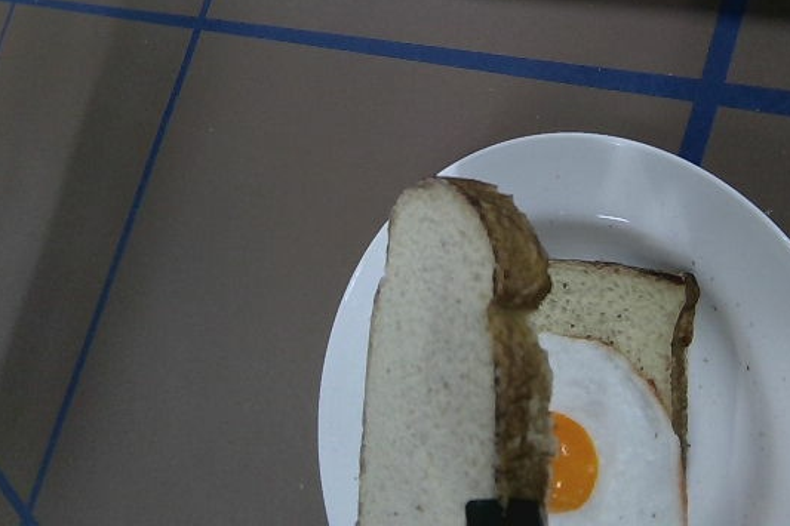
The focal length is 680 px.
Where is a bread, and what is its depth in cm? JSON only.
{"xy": [457, 418], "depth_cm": 14.9}
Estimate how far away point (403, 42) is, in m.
0.397
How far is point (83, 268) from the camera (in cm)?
55.8
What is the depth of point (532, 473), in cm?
14.5
